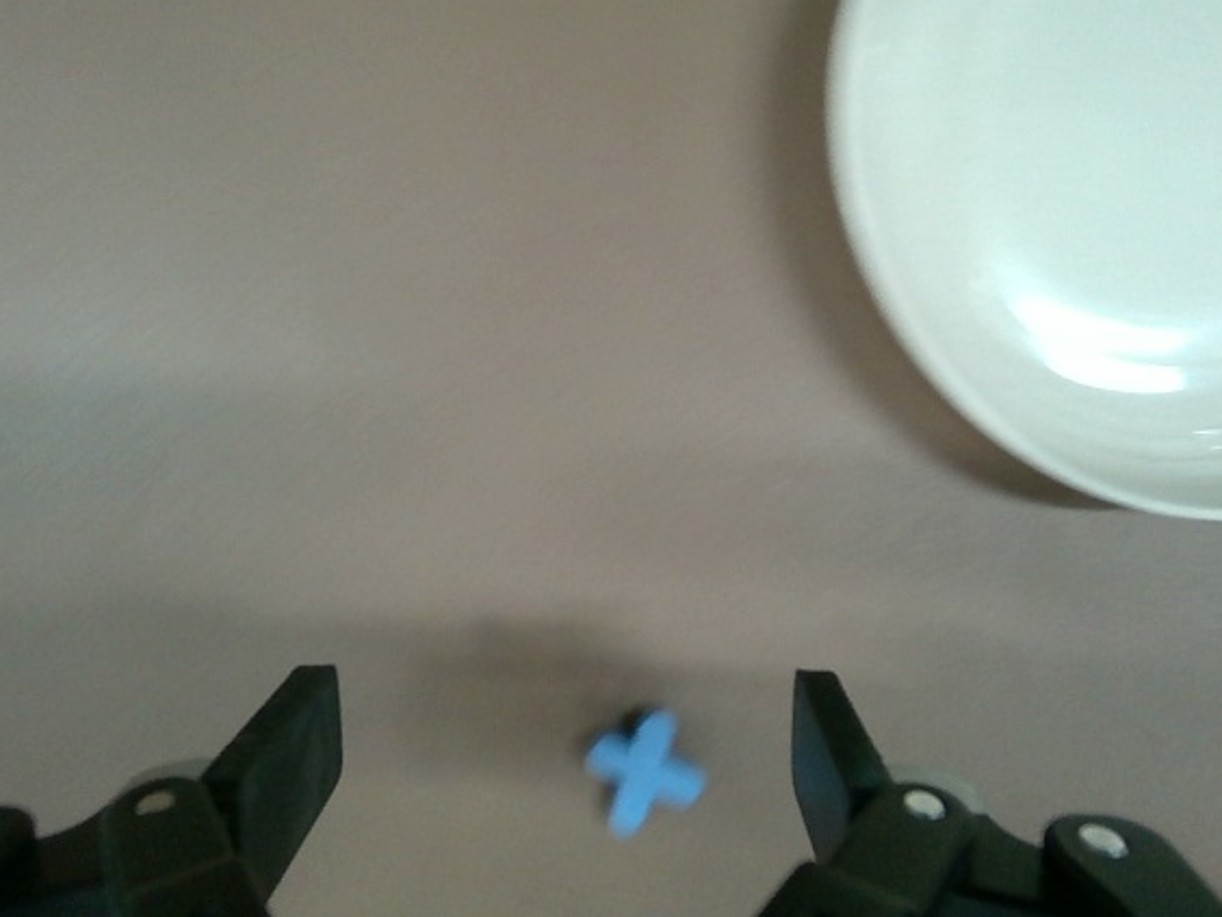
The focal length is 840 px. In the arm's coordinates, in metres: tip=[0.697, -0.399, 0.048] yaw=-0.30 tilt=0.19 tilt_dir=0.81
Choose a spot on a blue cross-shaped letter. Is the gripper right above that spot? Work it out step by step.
Blue cross-shaped letter: at (638, 764)
Going straight down, the gripper lands at: (561, 662)
Gap right in the image ~ 0.018 m
Gap up in the image ~ -0.024 m
Image right, in the arm's axes = (cos(yaw), sin(yaw)) = (cos(-0.30), sin(-0.30)) = (0.955, -0.296)
Image up, in the arm's axes = (-sin(yaw), cos(yaw)) = (0.296, 0.955)
Move = gap right * image right + gap up * image up = 0.018 * (0.955, -0.296) + (-0.024) * (0.296, 0.955) = (0.010, -0.028) m
New position = tip + move = (0.697, -0.399) + (0.010, -0.028) = (0.707, -0.427) m
Length of the move = sqrt(0.010**2 + (-0.028)**2) = 0.030 m
Lined up (within 0.02 m)? 0.030 >= 0.02, so no
